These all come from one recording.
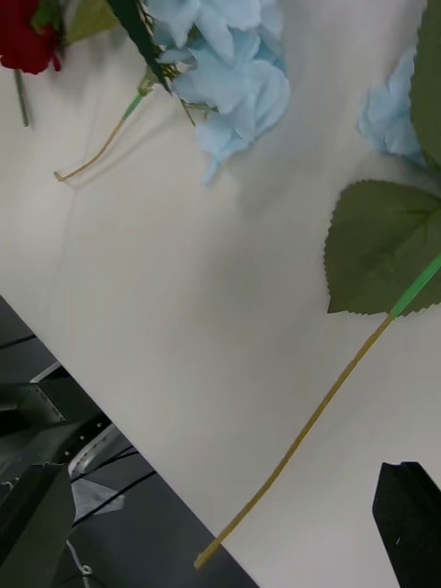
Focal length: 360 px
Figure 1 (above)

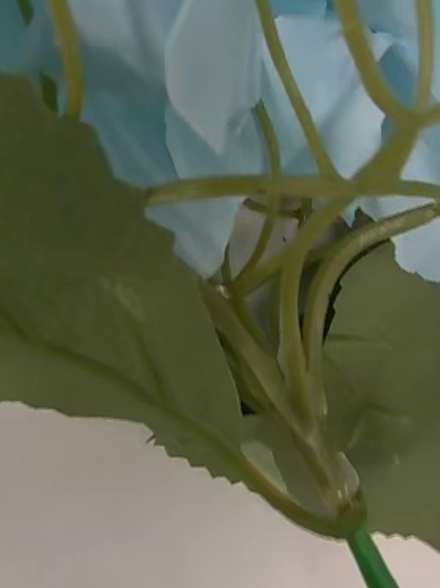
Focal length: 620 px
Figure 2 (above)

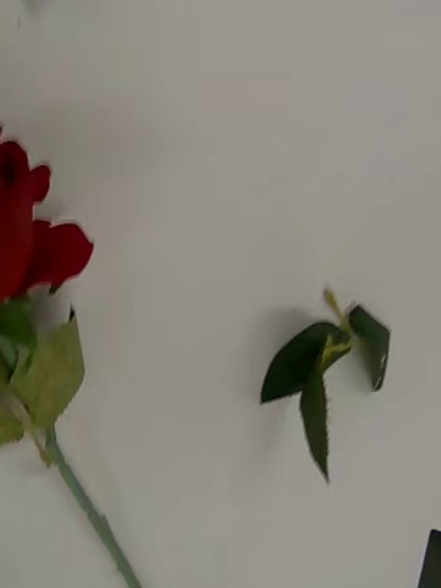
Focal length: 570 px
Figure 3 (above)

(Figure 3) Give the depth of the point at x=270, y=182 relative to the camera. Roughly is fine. 30 centimetres
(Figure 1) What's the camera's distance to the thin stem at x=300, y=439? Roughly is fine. 28 centimetres
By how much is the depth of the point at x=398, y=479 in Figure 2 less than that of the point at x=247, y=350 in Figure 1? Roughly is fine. 14 centimetres
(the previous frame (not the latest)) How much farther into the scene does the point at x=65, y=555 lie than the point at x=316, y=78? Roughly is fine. 11 centimetres
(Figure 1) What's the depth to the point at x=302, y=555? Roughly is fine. 32 centimetres
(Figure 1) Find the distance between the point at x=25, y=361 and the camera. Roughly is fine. 201 centimetres
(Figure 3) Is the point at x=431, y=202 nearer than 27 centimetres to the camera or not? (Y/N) N
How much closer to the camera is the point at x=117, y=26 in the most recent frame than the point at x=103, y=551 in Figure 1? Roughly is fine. 177 centimetres
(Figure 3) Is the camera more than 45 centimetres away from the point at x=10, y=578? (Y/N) N
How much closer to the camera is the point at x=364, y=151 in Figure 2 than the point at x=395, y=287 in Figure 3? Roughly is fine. 25 centimetres
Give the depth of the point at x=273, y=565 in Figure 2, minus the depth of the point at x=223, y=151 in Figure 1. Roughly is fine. -4 centimetres
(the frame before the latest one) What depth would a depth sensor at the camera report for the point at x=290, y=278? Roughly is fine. 12 centimetres
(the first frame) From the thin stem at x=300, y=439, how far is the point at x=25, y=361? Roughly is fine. 208 centimetres
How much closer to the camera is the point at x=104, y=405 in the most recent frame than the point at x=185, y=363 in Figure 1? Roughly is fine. 6 centimetres
